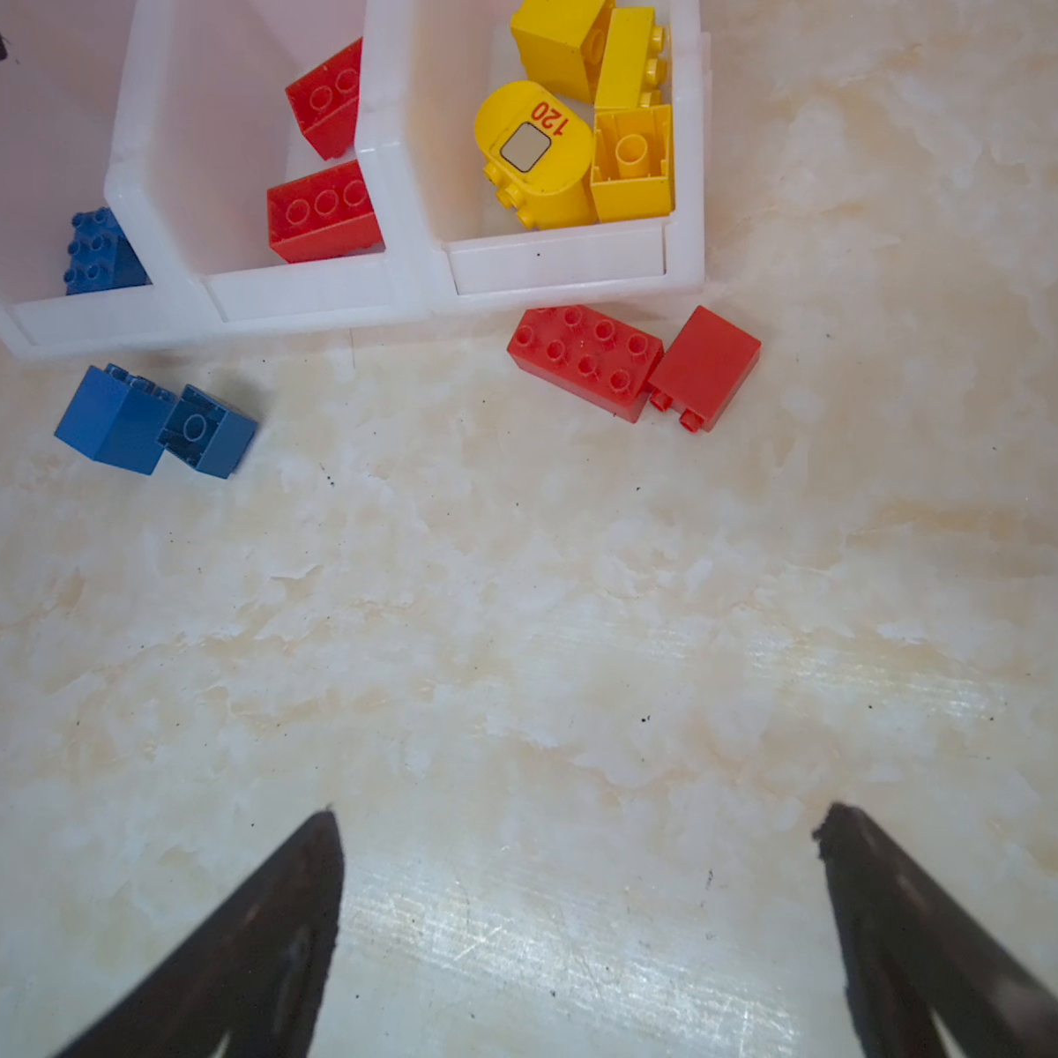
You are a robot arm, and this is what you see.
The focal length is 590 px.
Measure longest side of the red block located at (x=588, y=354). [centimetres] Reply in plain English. Along its longest axis, the red block located at (x=588, y=354) measures 6.1cm.
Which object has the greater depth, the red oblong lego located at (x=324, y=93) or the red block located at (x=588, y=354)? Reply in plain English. Between the red block located at (x=588, y=354) and the red oblong lego located at (x=324, y=93), the one that lies farther from the camera is the red oblong lego.
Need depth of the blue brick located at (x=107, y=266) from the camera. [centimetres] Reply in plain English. The distance between the lens and the blue brick located at (x=107, y=266) is 32.2cm.
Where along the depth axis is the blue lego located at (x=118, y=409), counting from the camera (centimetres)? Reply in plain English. The blue lego located at (x=118, y=409) appears at a camera distance of 29.5cm.
